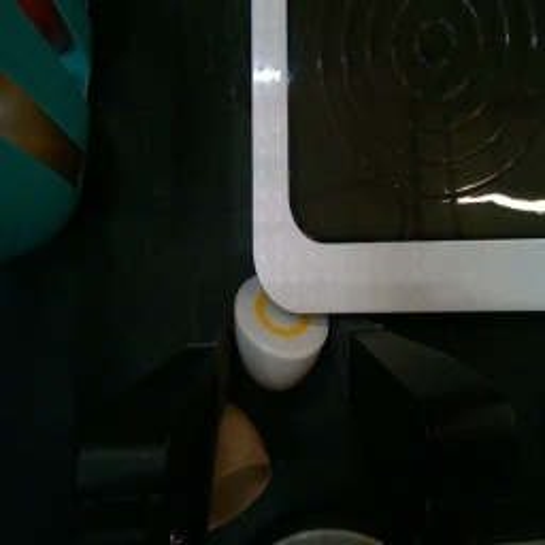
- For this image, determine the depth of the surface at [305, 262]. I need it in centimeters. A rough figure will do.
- Roughly 13 centimeters
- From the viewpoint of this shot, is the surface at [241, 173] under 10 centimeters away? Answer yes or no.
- No
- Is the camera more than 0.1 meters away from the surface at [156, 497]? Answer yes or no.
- No
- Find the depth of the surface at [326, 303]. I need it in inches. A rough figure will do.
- Roughly 5 inches
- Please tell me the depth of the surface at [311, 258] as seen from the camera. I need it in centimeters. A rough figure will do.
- Roughly 13 centimeters
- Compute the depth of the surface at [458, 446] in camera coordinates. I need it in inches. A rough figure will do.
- Roughly 3 inches
